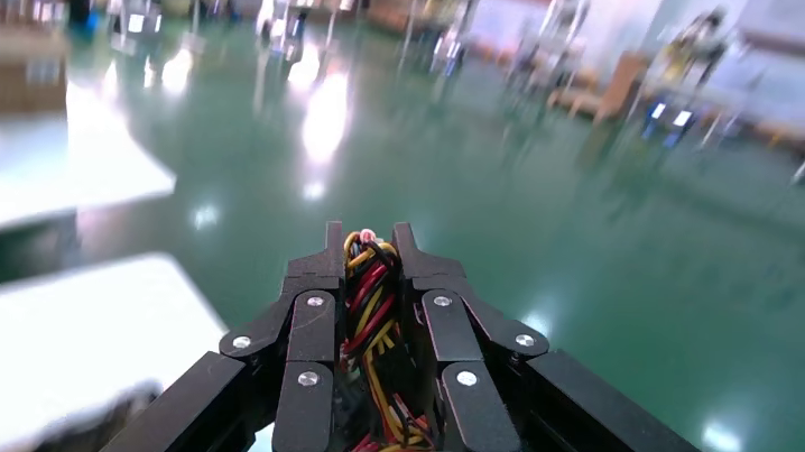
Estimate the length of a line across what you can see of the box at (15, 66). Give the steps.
Actual span ≈ 28.0 cm
Edge pixels: (15, 25), (15, 112)
Span in pixels = 112 − 25 = 87 px
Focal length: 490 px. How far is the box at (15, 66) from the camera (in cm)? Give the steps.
Distance = focal length × actual span ÷ span in pixels = 490 × 28.0 ÷ 87 = 157.7 cm
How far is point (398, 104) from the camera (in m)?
5.123
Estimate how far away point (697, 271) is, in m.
3.098
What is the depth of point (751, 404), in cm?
206.3
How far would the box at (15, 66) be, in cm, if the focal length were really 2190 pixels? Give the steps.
Distance = focal length × actual span ÷ span in pixels = 2190 × 28.0 ÷ 87 = 704.8 cm
